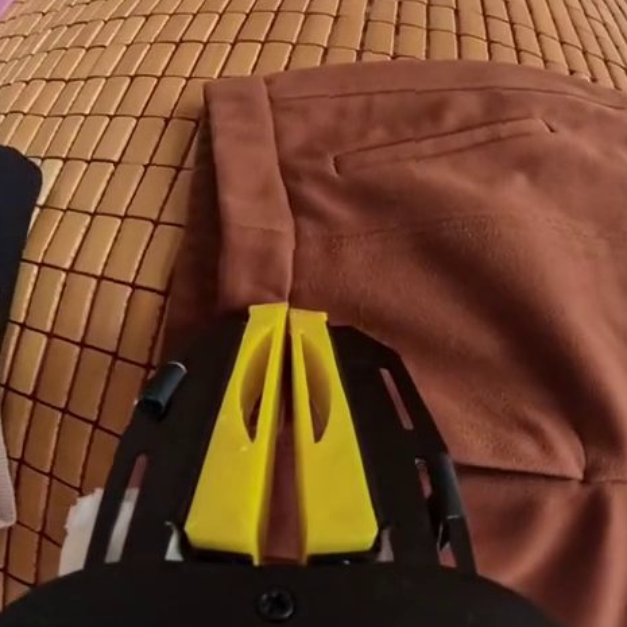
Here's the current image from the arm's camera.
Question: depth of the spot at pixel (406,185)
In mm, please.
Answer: Roughly 174 mm from the viewpoint.

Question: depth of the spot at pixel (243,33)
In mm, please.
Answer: Roughly 223 mm from the viewpoint.

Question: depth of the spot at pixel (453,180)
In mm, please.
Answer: Roughly 174 mm from the viewpoint.

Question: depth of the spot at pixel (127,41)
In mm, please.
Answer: Roughly 228 mm from the viewpoint.

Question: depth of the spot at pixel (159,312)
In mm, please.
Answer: Roughly 178 mm from the viewpoint.

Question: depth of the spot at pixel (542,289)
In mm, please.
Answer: Roughly 146 mm from the viewpoint.

